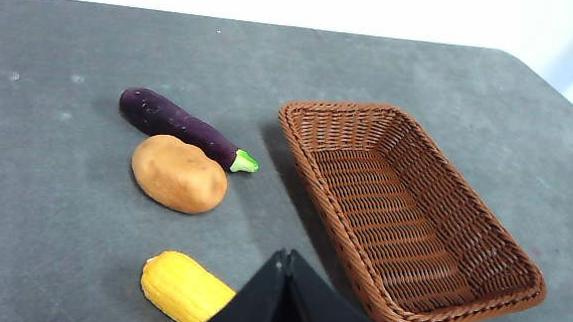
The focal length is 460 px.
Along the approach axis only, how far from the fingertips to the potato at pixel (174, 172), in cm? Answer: Close to 27.2 cm.
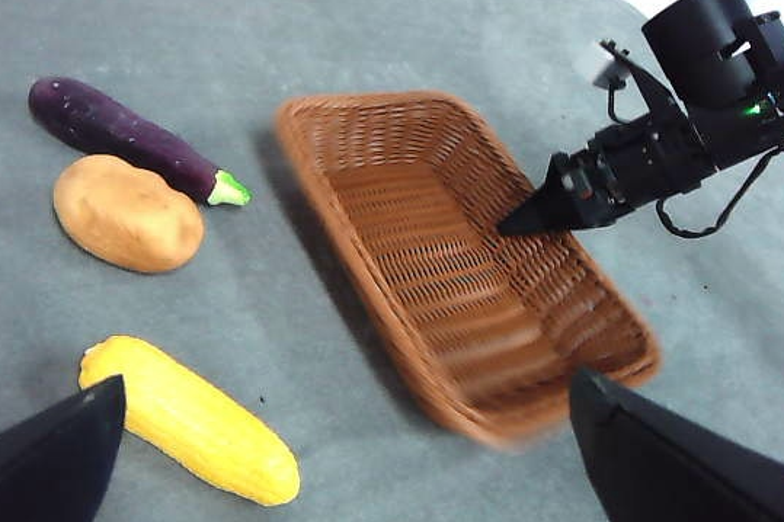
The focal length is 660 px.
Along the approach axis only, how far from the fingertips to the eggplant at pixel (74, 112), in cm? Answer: Close to 36.0 cm.
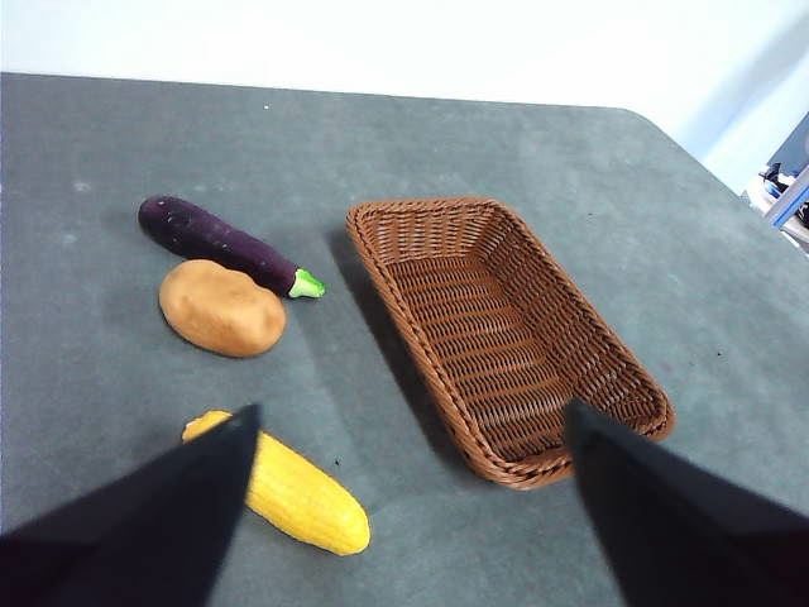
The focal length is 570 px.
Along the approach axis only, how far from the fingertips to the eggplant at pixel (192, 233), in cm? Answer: Close to 36.3 cm.
